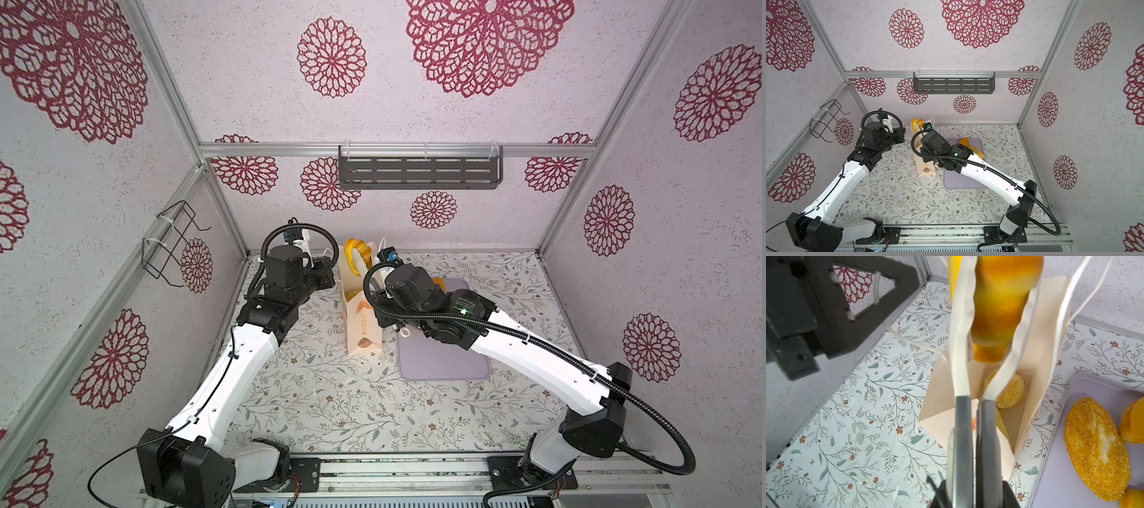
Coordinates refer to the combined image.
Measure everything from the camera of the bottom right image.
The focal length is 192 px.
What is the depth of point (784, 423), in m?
0.510
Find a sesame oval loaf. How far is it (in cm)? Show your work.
Pixel: (1095, 447)
Edge pixels: (1072, 464), (1121, 437)
Size in the image = √((1121 - 1072)² + (464 - 437)²) = 56 px
True size ≈ 9.4 cm
Distance = focal length × true size / size in the image = 192 × 9.4 / 56 = 32.2 cm
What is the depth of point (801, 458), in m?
0.452
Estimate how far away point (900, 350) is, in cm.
56.1
